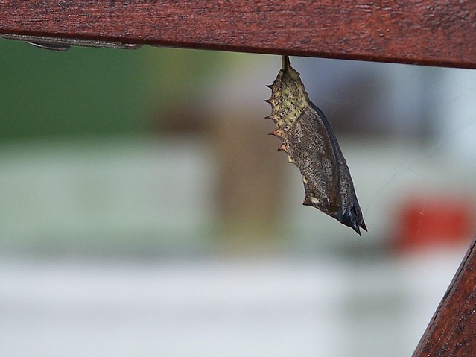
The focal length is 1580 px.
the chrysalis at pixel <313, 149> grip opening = 0.008 m
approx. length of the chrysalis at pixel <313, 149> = 0.028 m
